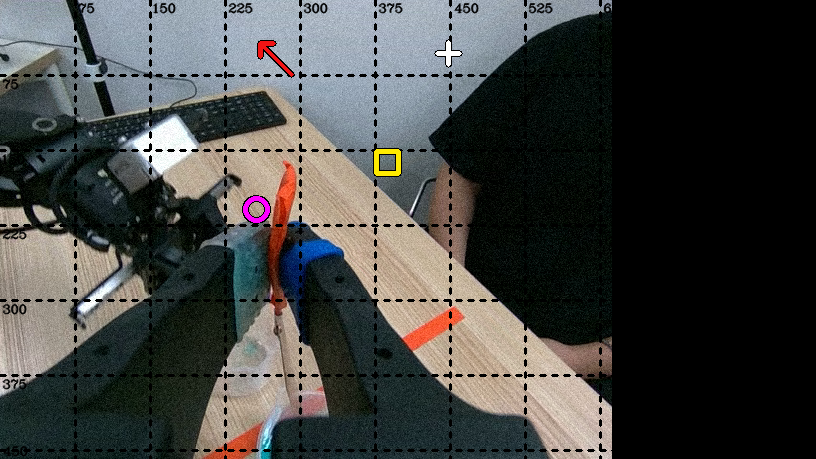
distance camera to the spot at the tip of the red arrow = 0.814 meters
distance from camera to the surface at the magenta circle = 0.603 meters
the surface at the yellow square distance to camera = 0.971 meters
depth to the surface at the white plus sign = 0.762 meters
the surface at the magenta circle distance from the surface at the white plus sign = 0.522 meters
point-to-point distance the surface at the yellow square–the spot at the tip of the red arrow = 0.418 meters
